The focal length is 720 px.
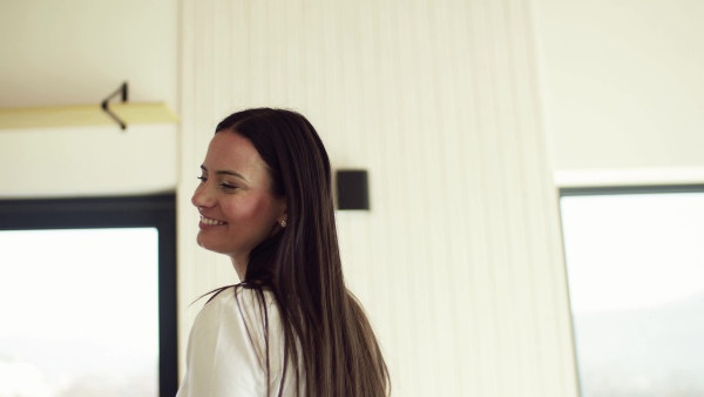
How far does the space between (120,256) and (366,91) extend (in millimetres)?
1144

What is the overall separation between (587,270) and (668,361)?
471 millimetres

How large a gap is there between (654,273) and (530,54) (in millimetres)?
1018

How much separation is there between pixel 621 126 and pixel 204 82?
1.60 meters

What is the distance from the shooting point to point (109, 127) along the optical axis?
270 centimetres

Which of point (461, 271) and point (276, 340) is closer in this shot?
point (276, 340)

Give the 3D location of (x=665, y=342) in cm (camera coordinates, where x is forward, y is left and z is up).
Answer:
(287, -125, -57)

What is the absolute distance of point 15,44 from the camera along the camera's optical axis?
2.73m

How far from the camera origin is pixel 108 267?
2779 millimetres

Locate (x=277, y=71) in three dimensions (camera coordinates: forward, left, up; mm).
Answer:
(2719, 281, 480)

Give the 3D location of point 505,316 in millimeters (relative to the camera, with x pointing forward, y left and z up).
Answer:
(2578, -548, -422)

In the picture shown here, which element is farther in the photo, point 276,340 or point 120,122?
point 120,122

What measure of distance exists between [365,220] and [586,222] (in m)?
0.95

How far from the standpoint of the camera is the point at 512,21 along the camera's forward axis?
2.77m

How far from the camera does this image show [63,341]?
275 cm

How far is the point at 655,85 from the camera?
9.16ft

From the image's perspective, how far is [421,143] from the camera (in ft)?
8.81

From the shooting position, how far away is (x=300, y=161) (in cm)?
113

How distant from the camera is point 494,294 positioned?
2588mm

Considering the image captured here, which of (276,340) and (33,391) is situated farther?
(33,391)

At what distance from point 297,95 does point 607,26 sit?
125cm
